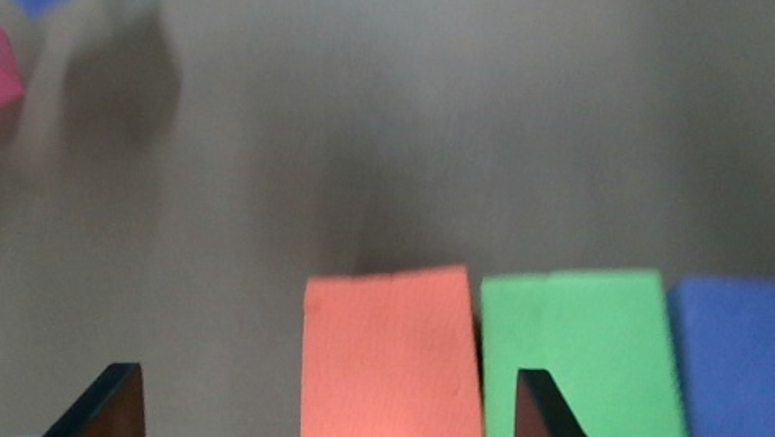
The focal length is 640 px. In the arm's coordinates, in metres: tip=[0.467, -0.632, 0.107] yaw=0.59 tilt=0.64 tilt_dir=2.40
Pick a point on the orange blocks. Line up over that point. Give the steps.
Orange blocks: at (391, 362)
Where the gripper would land: (367, 426)
Gap right in the picture ≈ 0.009 m
Gap up in the picture ≈ 0.021 m
Picture right, in the arm's axes = (cos(yaw), sin(yaw)) = (cos(0.59), sin(0.59)) = (0.831, 0.556)
Picture up, in the arm's axes = (-sin(yaw), cos(yaw)) = (-0.556, 0.831)
Move = gap right × picture right + gap up × picture up = 0.009 × (0.831, 0.556) + 0.021 × (-0.556, 0.831) = (-0.004, 0.022) m
New position = tip + move = (0.467, -0.632) + (-0.004, 0.022) = (0.463, -0.610) m
Length of the move = √((-0.004)² + 0.022²) = 0.022 m
Lined up before moving (within 0.02 m)? 0.022 ≥ 0.02, so no
